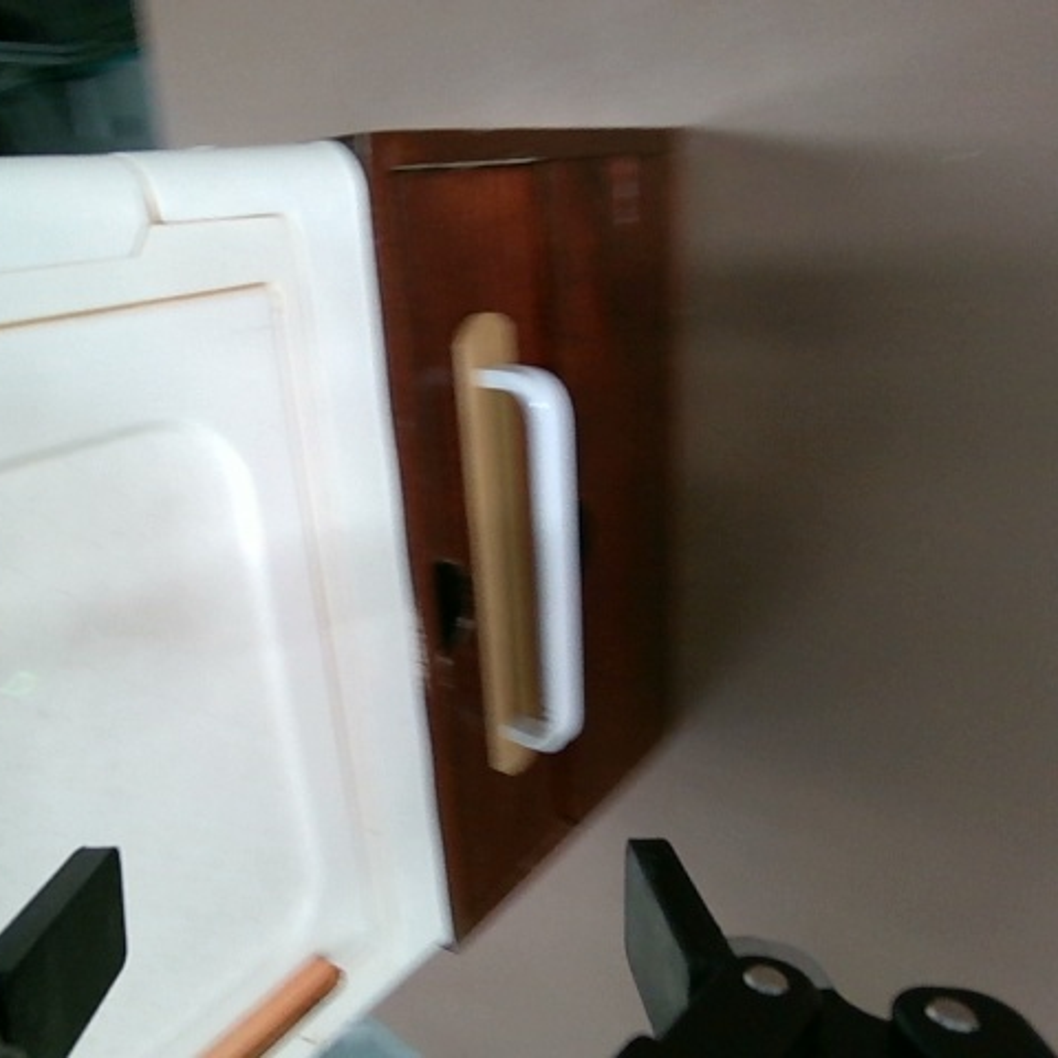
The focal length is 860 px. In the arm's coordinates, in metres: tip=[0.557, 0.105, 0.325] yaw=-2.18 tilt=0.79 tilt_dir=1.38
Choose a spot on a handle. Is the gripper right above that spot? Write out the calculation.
Handle: at (545, 406)
Where the gripper would land: (894, 416)
Gap right in the picture ~ -0.081 m
Gap up in the picture ~ 0.024 m
Picture right, in the arm's axes = (cos(yaw), sin(yaw)) = (cos(-2.18), sin(-2.18)) = (-0.572, -0.820)
Picture up, in the arm's axes = (-sin(yaw), cos(yaw)) = (0.820, -0.572)
Move = gap right * picture right + gap up * picture up = -0.081 * (-0.572, -0.820) + 0.024 * (0.820, -0.572) = (0.066, 0.053) m
Target = tip + move = (0.557, 0.105) + (0.066, 0.053) = (0.623, 0.158) m
Distance to move = sqrt(0.066**2 + 0.053**2) = 0.085 m
Lined up (within 0.02 m)? 0.085 >= 0.02, so no
